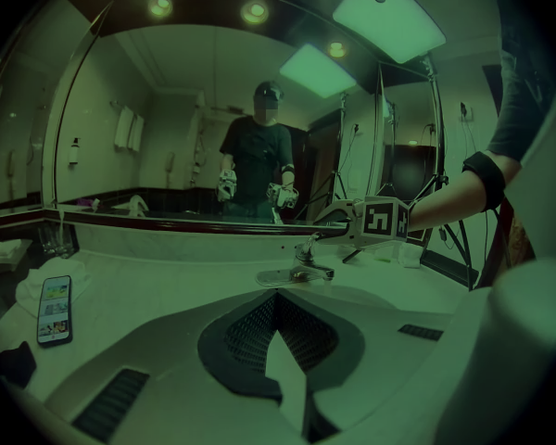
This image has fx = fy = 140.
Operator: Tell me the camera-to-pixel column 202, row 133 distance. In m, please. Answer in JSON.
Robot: {"value_m": 1.550}
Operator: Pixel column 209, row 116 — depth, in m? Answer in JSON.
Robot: {"value_m": 1.509}
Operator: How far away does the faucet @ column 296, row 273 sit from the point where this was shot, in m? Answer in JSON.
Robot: {"value_m": 0.398}
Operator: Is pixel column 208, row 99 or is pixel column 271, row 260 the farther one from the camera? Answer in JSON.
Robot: {"value": "pixel column 208, row 99"}
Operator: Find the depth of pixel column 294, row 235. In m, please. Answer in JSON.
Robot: {"value_m": 0.483}
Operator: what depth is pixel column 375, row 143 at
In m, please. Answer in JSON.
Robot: {"value_m": 0.804}
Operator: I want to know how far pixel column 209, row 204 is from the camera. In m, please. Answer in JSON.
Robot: {"value_m": 1.865}
